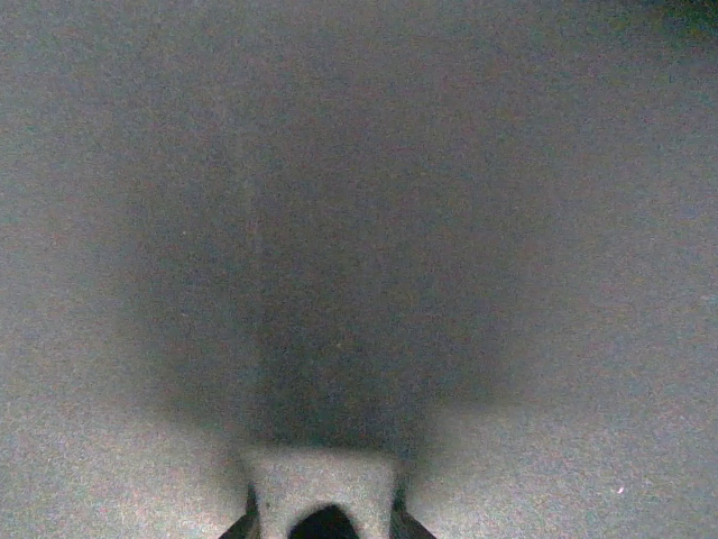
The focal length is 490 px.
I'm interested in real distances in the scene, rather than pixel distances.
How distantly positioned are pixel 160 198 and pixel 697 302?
110 mm

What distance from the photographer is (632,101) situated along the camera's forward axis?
9.6 cm

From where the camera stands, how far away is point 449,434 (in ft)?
0.35

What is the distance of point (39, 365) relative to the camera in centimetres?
9.5

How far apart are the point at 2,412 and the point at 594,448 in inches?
5.04

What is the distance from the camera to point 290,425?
0.10 m

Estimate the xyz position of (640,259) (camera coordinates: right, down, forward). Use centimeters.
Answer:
(5.6, -0.2, 10.2)

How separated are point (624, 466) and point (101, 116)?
13.1 centimetres

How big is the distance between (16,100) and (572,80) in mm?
105

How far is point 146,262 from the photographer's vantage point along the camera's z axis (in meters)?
0.09

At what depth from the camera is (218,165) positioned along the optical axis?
0.300 ft

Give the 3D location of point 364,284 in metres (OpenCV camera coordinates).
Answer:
(0.001, 0.003, 0.098)

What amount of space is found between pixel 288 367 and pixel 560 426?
0.06m

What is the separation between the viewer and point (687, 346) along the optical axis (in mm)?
107

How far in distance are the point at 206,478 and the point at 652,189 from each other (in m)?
0.11

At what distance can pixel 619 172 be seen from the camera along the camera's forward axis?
0.324 ft

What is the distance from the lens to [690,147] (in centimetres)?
9.9

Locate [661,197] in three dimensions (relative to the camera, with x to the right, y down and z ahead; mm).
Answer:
(59, -14, 100)
